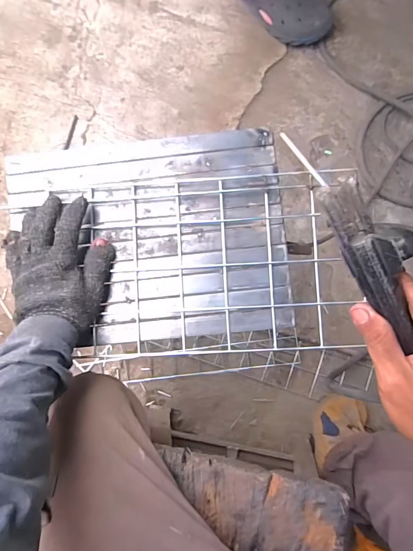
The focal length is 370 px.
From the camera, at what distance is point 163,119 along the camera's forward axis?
89.9 cm

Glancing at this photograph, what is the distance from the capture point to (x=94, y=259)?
0.444 metres

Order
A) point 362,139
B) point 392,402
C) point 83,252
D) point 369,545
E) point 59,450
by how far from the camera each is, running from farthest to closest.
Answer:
point 362,139 → point 369,545 → point 83,252 → point 59,450 → point 392,402

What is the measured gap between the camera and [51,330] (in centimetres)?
39.5

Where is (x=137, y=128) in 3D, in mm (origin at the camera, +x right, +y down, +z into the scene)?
(-167, -353, 906)

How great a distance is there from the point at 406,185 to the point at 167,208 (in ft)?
2.128

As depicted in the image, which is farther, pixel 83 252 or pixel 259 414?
pixel 259 414

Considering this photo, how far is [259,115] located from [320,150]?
167 millimetres

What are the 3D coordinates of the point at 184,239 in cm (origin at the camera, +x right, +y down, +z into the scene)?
(-2.7, -4.5, 47.2)

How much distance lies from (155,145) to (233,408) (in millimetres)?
601

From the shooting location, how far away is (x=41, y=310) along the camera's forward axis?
416 millimetres

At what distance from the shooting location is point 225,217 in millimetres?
468

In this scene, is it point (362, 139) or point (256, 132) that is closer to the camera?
point (256, 132)

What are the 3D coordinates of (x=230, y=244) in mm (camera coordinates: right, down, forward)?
(29, -39, 464)

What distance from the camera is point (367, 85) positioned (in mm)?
888

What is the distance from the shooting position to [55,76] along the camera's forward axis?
36.77 inches

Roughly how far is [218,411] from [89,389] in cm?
46.1

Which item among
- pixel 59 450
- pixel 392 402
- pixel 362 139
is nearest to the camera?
pixel 392 402

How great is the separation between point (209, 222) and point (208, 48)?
0.656m

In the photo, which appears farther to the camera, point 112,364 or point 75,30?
point 75,30

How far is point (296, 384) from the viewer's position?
828 mm

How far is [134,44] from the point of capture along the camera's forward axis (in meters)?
0.927

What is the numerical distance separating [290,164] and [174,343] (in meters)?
0.493
